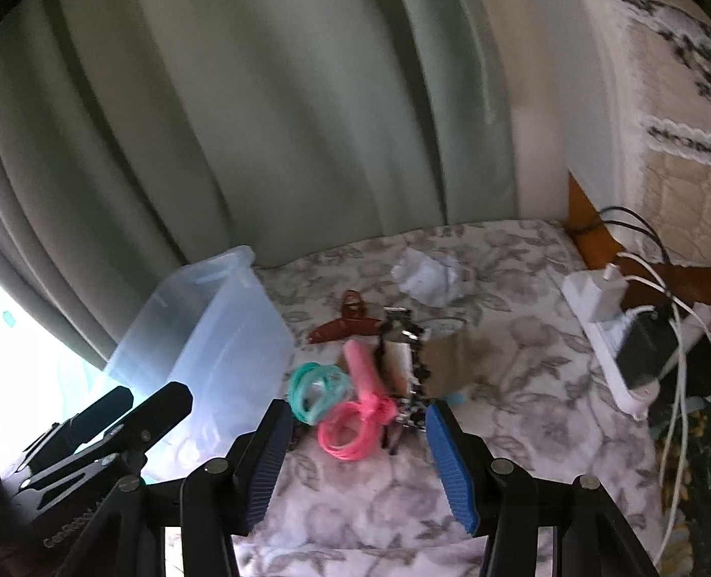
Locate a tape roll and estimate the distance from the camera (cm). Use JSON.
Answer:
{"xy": [451, 366], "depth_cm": 29.1}

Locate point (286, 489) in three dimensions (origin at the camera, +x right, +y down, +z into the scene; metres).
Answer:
(-0.082, 0.232, 0.303)

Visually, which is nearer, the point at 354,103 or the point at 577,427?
the point at 577,427

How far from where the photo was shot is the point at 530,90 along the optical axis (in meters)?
0.338

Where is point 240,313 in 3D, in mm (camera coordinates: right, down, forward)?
(-131, 26, 340)

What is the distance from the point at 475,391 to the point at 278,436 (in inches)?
11.04

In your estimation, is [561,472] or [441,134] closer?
[561,472]

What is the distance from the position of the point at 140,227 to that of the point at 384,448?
0.520 meters

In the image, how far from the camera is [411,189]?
47.7cm

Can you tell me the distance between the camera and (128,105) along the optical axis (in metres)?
0.360

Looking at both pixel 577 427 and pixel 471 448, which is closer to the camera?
pixel 471 448

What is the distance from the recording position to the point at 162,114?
0.392 m

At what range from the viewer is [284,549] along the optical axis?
0.227m

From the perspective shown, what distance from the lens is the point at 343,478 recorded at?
294 mm

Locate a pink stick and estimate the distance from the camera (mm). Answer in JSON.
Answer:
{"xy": [364, 371], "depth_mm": 333}

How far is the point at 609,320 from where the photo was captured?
10.65 inches

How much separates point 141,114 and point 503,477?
0.621m

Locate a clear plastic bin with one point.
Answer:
[228,331]

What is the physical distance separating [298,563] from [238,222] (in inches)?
22.25

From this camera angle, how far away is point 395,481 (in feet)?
0.893
